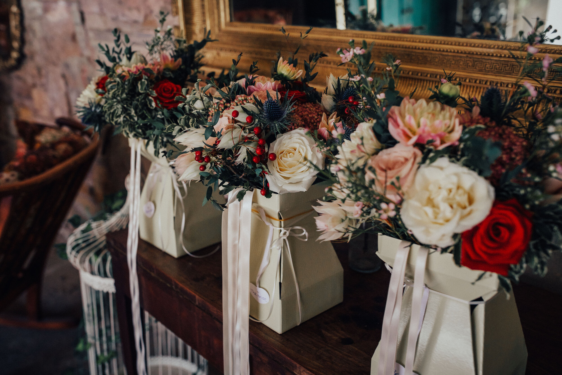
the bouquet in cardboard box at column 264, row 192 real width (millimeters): 208
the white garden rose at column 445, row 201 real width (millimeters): 90
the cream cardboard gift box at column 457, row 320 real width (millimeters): 184
